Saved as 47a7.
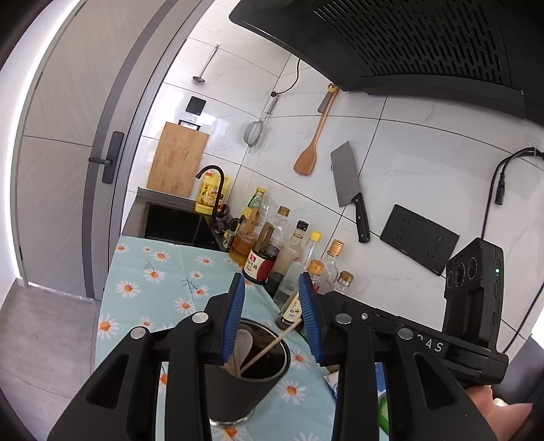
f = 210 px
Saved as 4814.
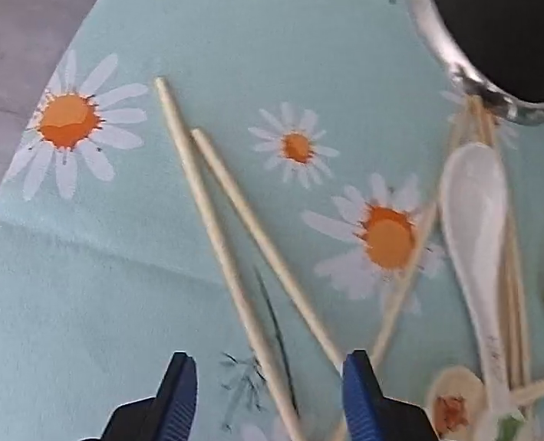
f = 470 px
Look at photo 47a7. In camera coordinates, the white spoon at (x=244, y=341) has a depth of 10.2 inches.
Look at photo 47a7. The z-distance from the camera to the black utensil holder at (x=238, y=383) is 6.6 inches.
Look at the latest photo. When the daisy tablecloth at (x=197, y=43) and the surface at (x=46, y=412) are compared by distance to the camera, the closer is the surface at (x=46, y=412).
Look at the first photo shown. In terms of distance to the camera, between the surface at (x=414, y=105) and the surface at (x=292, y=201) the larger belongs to the surface at (x=292, y=201).
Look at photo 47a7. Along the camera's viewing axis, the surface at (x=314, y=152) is 26.5 inches out.
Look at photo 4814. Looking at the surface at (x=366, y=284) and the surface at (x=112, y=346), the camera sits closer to the surface at (x=112, y=346).
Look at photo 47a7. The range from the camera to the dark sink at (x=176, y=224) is 41.0 inches.
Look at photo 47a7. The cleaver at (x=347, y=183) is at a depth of 21.1 inches.
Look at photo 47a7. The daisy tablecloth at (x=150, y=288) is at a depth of 17.0 inches.
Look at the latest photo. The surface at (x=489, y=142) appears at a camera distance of 9.0 inches.
